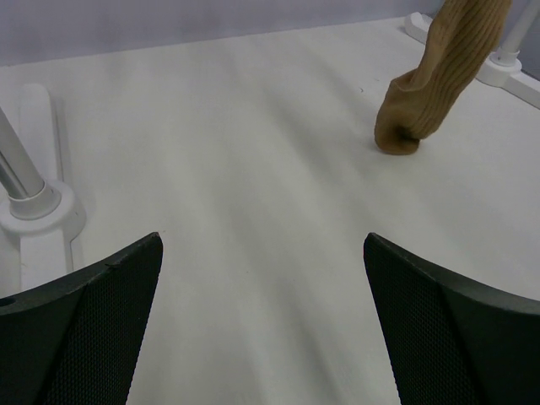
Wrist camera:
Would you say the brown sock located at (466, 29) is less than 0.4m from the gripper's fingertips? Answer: yes
